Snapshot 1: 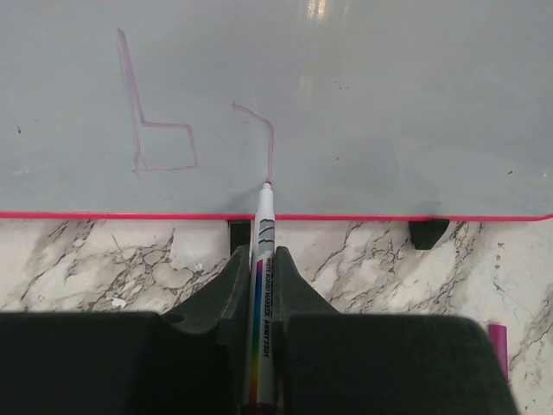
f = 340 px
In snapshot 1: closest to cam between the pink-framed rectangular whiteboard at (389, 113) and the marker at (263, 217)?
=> marker
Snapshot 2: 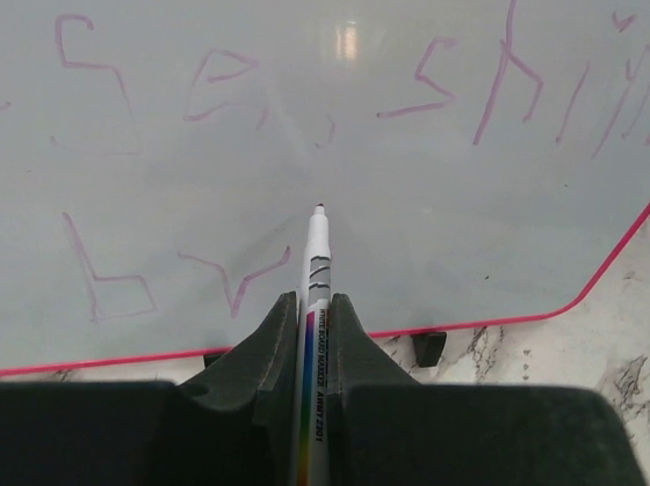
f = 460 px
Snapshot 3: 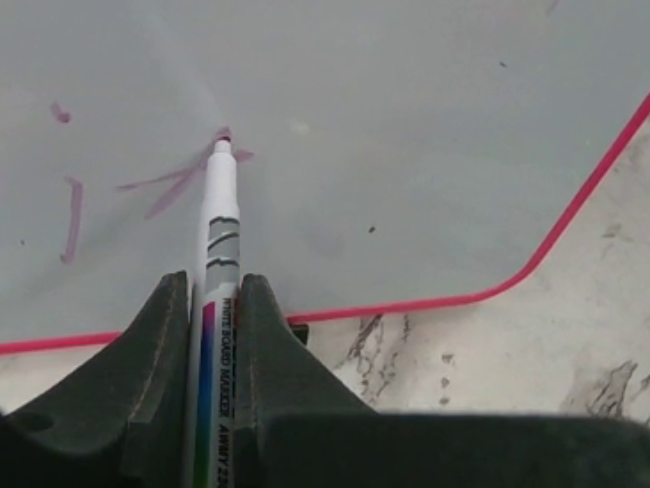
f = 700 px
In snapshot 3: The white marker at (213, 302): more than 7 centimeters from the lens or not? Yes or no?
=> Yes
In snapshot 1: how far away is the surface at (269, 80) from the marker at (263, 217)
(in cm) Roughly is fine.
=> 15
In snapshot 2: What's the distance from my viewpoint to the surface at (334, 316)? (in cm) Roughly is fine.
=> 12
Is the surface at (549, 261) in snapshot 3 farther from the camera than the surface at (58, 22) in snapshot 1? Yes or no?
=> Yes
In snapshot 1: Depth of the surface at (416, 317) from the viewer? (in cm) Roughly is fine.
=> 4
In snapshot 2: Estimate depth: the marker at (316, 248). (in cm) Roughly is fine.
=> 17
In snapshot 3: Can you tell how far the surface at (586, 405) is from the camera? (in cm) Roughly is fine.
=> 34
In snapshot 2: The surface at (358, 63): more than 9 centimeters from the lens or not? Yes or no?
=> Yes
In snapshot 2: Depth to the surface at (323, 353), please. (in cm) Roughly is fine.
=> 11
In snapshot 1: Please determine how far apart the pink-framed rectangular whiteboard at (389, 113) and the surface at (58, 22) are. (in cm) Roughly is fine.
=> 26
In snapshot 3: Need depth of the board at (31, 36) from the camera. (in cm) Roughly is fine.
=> 15
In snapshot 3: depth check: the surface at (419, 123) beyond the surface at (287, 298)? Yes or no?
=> No
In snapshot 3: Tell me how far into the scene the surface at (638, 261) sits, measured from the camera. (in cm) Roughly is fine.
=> 38
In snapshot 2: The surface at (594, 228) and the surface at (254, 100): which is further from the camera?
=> surface at (594, 228)
